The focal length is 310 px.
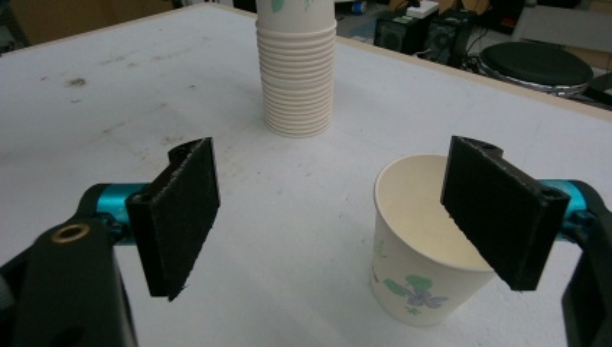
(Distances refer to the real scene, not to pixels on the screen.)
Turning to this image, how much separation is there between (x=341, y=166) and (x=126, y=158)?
0.665 feet

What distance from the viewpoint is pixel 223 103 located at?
0.371m

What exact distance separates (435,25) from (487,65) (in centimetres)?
70.5

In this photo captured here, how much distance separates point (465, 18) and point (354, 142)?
5.506ft

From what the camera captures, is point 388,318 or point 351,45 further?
point 351,45

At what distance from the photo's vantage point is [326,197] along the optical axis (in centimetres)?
25.8

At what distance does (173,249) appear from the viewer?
3.05 inches

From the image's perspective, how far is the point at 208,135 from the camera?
0.323m

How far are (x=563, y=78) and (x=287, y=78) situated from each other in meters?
0.983

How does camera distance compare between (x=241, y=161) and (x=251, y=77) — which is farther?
(x=251, y=77)

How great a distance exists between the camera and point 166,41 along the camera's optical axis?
52.1 cm

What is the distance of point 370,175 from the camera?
0.278 meters

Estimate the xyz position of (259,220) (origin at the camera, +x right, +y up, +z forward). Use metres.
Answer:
(-0.036, -0.036, 0.240)

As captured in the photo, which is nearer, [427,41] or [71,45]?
[71,45]

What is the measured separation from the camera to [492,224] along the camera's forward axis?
0.083 metres

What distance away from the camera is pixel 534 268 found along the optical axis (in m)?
0.073

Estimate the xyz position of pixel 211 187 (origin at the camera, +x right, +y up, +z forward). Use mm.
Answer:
(-31, -5, 104)

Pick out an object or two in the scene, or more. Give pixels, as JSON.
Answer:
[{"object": "single paper cup", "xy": [422, 250]}]
